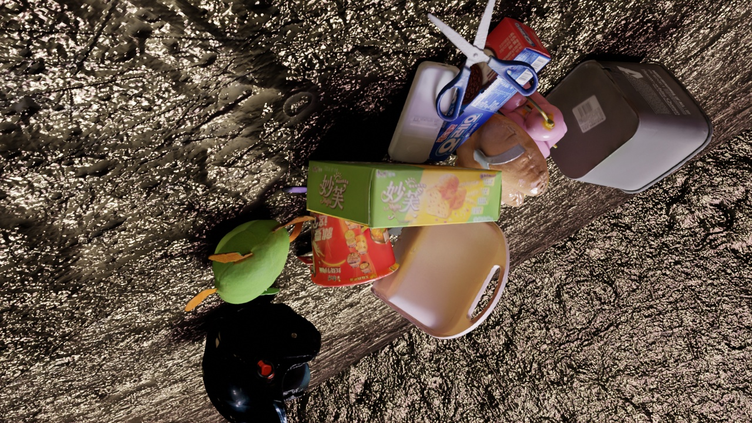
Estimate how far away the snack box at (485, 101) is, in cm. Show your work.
Edges: (532, 29), (433, 161)
Real size parallel to the image plane ≈ 21.3 cm
Size in pixels = √((532 − 433)² + (161 − 29)²) = 165 px
Focal length ≈ 540 px
Depth = focal length × real size / size in pixels = 540 × 21.3 / 165 = 69.7 cm
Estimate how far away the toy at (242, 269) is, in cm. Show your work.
Edges: (185, 311), (314, 218)
Real size parallel to the image plane ≈ 23.3 cm
Size in pixels = √((314 − 185)² + (311 − 218)²) = 159 px
Depth = focal length × real size / size in pixels = 540 × 23.3 / 159 = 79.1 cm
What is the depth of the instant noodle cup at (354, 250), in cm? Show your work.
Edges: (298, 256), (394, 256)
Real size parallel to the image plane ≈ 14.7 cm
Size in pixels = 394 − 298 = 96 px
Depth = focal length × real size / size in pixels = 540 × 14.7 / 96 = 82.7 cm
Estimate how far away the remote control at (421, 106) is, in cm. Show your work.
Edges: (441, 62), (404, 162)
Real size parallel to the image plane ≈ 13.2 cm
Size in pixels = √((441 − 404)² + (162 − 62)²) = 107 px
Depth = focal length × real size / size in pixels = 540 × 13.2 / 107 = 66.6 cm
